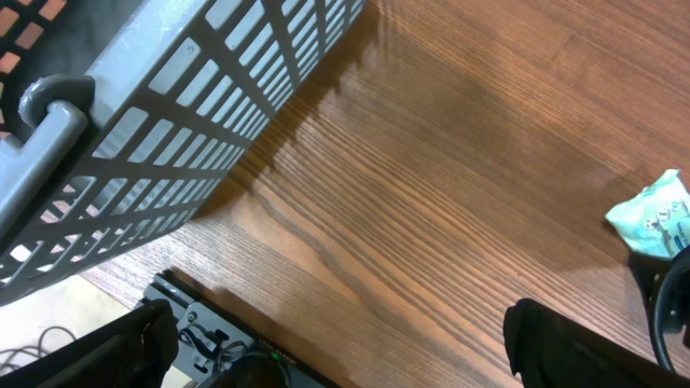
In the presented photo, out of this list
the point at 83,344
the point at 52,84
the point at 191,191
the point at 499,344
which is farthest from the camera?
the point at 499,344

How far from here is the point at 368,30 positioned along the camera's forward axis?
1.244 ft

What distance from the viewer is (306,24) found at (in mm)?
232

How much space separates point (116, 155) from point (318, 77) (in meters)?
0.262

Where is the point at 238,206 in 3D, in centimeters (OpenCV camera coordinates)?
(-11.6, 1.2, 37.9)

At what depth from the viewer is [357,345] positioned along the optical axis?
373mm

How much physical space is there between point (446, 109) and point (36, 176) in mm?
345

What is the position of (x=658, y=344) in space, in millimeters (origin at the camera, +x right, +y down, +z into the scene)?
(258, 124, 287)

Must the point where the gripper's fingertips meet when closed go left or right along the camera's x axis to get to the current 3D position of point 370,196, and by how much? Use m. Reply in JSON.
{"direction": "right", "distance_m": 0.027}

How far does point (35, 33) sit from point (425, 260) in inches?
18.38

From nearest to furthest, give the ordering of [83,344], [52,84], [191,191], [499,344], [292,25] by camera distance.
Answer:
[83,344] → [52,84] → [292,25] → [191,191] → [499,344]

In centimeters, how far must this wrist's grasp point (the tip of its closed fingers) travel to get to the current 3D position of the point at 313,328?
30.2

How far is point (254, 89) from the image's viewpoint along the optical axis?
0.768 feet

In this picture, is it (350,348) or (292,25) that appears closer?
(292,25)

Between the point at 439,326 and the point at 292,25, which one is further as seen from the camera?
the point at 439,326

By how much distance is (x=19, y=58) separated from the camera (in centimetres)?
36.0

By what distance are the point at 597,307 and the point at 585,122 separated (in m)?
0.198

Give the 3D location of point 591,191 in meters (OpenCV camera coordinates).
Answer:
(0.262, -0.004, 0.370)

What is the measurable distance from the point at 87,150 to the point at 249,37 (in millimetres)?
93

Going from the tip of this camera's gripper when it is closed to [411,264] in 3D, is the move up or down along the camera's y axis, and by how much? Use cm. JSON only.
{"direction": "down", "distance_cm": 4.1}

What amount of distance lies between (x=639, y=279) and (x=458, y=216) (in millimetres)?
177

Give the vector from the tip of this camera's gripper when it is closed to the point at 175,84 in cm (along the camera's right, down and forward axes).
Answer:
(-7.4, -8.2, 5.7)

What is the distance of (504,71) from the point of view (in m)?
0.375

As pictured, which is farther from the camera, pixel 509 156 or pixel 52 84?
pixel 509 156

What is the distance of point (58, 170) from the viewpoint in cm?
13.2

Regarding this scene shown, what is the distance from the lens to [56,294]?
385 mm

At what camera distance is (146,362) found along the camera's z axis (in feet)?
0.273
